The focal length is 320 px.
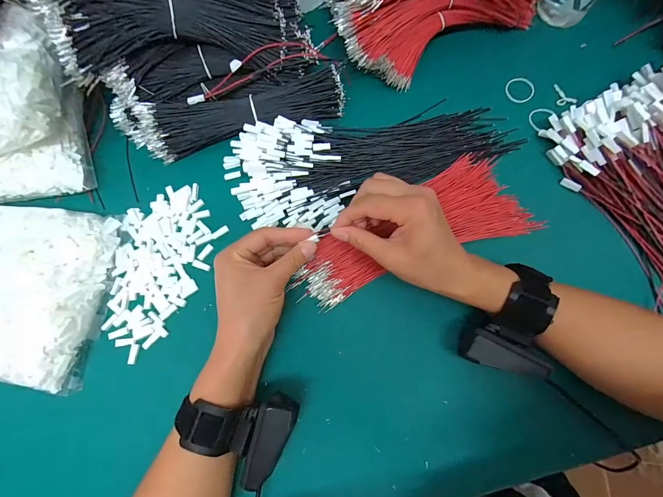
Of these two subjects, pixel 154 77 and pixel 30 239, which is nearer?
pixel 30 239

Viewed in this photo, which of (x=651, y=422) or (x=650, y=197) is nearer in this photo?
(x=651, y=422)

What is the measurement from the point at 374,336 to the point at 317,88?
11.36 inches

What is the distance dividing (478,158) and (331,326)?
24.8cm

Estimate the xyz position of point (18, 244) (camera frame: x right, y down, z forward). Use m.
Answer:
(-0.313, -0.004, 0.316)

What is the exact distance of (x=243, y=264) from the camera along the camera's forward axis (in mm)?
270

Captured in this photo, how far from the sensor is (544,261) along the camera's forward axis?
45.1 centimetres

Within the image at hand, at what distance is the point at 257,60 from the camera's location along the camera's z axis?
35.7 cm

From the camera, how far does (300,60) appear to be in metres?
0.369

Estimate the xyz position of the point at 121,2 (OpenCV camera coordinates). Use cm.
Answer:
(-20.9, -24.5, 31.4)

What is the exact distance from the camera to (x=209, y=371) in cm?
25.6

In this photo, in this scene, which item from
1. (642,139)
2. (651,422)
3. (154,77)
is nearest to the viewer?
(651,422)

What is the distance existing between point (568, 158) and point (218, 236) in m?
0.389

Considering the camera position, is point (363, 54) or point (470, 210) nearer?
point (470, 210)

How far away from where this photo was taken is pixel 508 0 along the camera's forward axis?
371 mm

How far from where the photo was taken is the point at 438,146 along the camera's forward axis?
360 millimetres

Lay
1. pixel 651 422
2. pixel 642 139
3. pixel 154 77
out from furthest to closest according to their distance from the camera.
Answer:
pixel 154 77 → pixel 642 139 → pixel 651 422

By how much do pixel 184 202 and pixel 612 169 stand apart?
45.8 centimetres

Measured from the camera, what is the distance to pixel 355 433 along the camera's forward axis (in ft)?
0.949

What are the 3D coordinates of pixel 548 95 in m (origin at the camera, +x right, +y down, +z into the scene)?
(0.262, -0.185, 0.380)

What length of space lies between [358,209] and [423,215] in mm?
55

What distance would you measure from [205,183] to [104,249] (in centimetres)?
12.6

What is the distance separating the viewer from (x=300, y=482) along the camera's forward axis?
0.926ft
